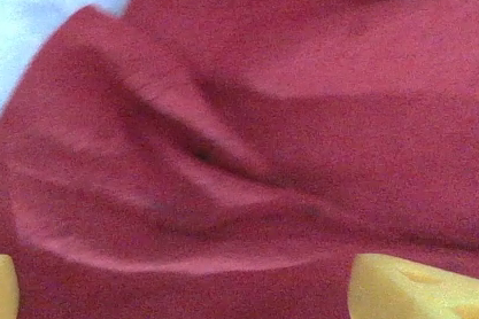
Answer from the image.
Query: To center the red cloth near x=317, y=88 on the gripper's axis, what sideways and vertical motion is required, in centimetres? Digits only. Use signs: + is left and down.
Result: -3.5, -2.6
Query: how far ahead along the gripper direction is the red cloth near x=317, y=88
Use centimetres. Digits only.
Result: 3.9
